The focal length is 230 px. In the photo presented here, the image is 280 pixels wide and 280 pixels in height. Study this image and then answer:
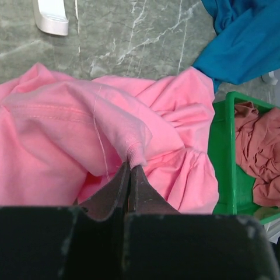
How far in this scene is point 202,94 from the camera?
0.354m

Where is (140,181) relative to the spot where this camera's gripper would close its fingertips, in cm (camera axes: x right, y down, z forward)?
(0.5, 0.1, -4.1)

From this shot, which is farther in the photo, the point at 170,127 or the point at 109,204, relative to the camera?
the point at 170,127

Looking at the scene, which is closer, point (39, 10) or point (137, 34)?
point (39, 10)

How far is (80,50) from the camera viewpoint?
11.39 inches

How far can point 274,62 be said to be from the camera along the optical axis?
0.405 m

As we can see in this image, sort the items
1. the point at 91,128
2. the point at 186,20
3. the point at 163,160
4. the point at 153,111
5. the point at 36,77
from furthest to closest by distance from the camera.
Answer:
1. the point at 186,20
2. the point at 163,160
3. the point at 153,111
4. the point at 36,77
5. the point at 91,128

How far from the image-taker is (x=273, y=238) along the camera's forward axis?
0.602m

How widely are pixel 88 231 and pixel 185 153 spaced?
10.85 inches

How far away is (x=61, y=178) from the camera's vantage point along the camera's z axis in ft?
0.725

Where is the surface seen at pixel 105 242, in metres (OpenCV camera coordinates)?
(-0.008, 0.023, 0.051)

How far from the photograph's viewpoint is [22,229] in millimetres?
32

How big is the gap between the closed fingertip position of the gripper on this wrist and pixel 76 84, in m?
0.091

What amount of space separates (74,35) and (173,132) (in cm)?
17.6

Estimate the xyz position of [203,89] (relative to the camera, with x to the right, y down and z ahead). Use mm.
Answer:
(100, -79, 355)

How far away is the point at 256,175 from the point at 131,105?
41.9cm

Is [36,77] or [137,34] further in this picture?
[137,34]

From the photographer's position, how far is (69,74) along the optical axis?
27.8 centimetres

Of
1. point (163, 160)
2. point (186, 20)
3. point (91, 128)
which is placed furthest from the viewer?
point (186, 20)

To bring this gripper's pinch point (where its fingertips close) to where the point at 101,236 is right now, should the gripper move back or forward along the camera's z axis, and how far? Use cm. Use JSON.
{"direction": "back", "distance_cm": 10.1}

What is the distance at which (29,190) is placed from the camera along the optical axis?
212 mm

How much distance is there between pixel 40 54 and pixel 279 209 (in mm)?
576

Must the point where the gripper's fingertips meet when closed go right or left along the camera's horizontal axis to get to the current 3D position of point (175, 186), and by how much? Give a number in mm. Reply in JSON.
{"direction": "right", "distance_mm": 50}

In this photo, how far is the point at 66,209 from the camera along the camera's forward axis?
35 millimetres

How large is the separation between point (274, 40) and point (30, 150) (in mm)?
451

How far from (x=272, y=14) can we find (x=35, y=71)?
45.0cm

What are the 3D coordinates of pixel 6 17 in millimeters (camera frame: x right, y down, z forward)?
(-141, -129, 240)
